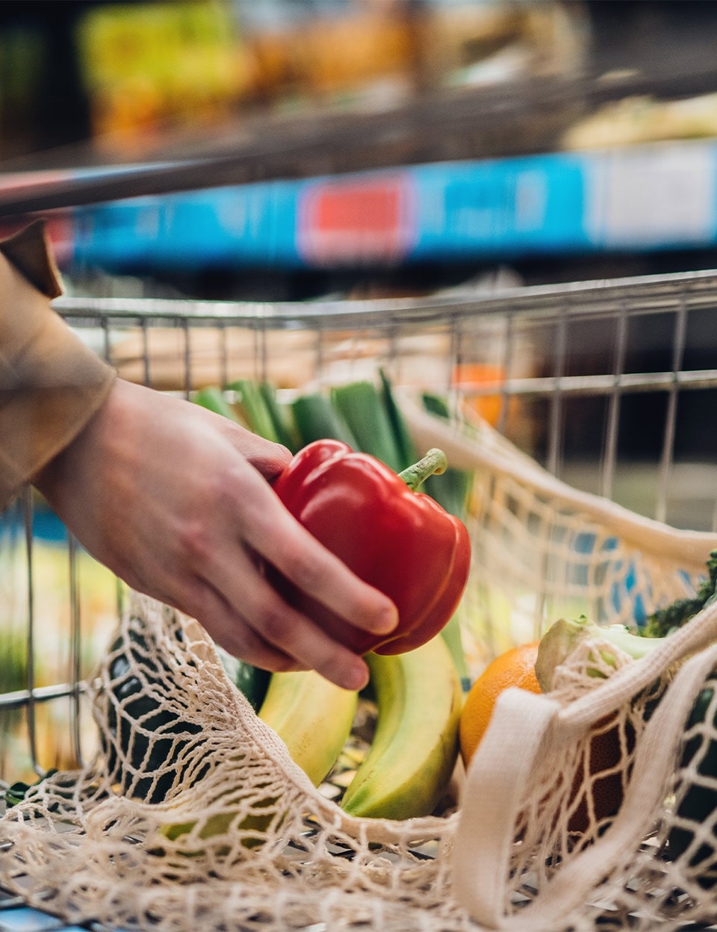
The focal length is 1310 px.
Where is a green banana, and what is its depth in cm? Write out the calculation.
Position in the image: (303, 739)
Edge pixels: (206, 838), (337, 687)
Size in the image = √((337 − 206)² + (838 − 687)²) = 200 px
True size ≈ 9.3 cm
Depth = focal length × true size / size in the image = 1310 × 9.3 / 200 = 60.9 cm
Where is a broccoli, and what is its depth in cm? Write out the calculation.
Position in the image: (574, 635)
Edge pixels: (538, 653), (664, 638)
Size in the image = √((664 − 538)² + (653 − 638)²) = 127 px
True size ≈ 5.4 cm
Depth = focal length × true size / size in the image = 1310 × 5.4 / 127 = 55.7 cm
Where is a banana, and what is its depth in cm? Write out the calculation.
Position in the image: (408, 735)
Edge pixels: (390, 816), (435, 638)
Size in the image = √((435 − 390)² + (816 − 638)²) = 184 px
True size ≈ 8.7 cm
Depth = focal length × true size / size in the image = 1310 × 8.7 / 184 = 61.9 cm
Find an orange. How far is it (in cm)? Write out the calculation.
Position in the image: (491, 691)
Edge pixels: (461, 754), (532, 641)
Size in the image = √((532 − 461)² + (754 − 641)²) = 133 px
True size ≈ 6.2 cm
Depth = focal length × true size / size in the image = 1310 × 6.2 / 133 = 61.1 cm
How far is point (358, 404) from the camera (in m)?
0.764
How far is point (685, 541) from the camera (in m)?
0.699
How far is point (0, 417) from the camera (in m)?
0.514
